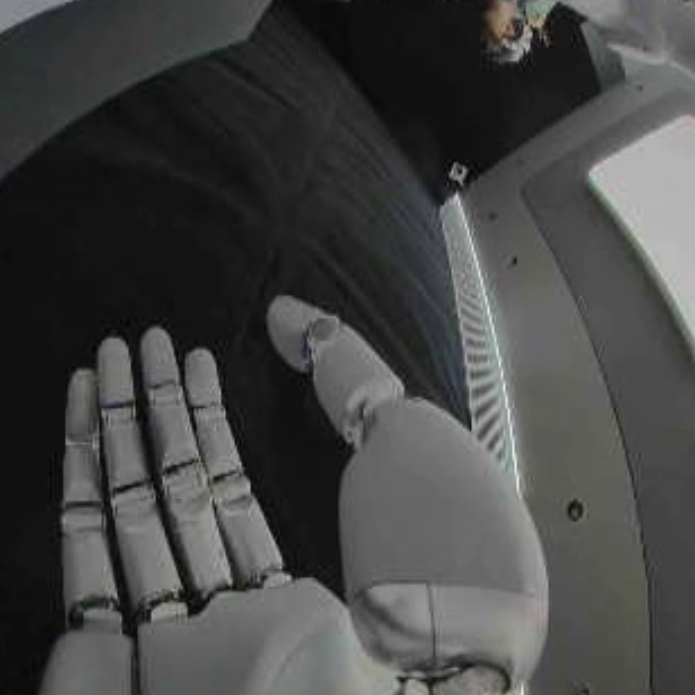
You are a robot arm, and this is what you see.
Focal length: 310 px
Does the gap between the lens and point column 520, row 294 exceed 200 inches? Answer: No.
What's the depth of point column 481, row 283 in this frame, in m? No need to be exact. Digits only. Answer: 2.33
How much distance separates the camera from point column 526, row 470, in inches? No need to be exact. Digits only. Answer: 58
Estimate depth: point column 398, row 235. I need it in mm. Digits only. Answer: 1771
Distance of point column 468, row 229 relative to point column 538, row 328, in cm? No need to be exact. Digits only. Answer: 124
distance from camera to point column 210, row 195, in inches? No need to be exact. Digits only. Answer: 30
